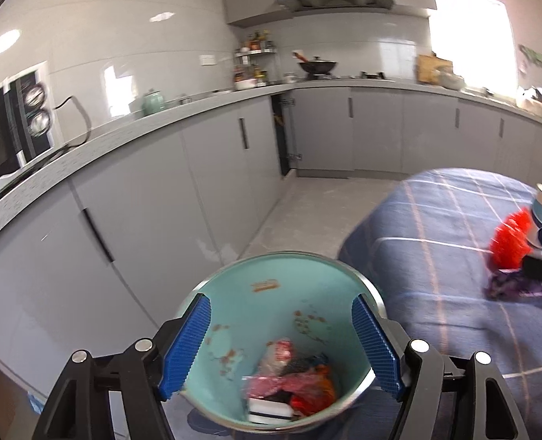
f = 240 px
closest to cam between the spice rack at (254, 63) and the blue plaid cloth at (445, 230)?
the blue plaid cloth
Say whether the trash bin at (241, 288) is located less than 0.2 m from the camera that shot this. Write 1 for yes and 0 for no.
0
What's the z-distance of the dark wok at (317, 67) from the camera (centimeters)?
162.2 cm
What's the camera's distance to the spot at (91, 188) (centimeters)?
43.9 cm
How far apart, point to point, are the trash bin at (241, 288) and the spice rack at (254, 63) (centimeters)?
239.4 cm
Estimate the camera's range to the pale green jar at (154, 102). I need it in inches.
42.6 in
